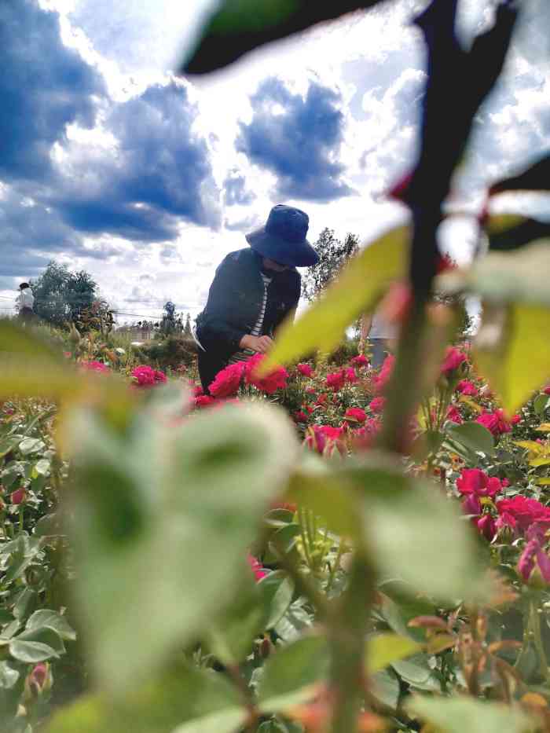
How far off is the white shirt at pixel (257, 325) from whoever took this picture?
3.361 metres
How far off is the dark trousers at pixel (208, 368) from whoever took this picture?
3.426 metres
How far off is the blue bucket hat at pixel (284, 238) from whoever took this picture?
3.287 metres
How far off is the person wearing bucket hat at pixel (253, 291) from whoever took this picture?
3.330 metres
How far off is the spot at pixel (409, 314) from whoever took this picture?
1.035 metres
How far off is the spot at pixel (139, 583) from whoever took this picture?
0.984 metres
